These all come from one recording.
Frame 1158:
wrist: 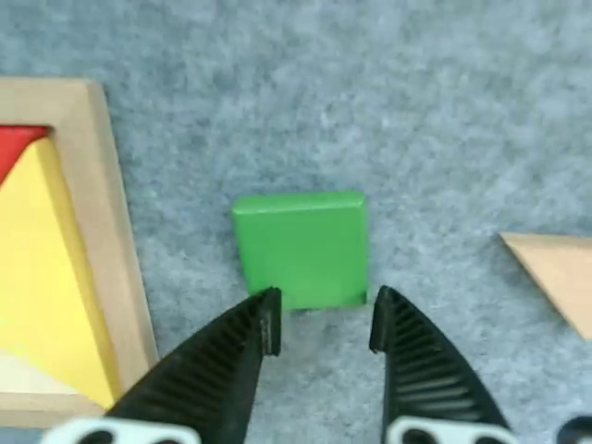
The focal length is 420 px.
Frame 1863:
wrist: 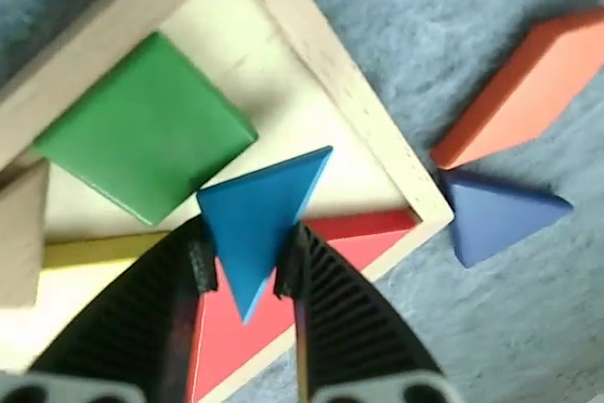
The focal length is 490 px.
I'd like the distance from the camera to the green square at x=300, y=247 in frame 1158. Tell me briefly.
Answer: Roughly 4 inches from the viewpoint.
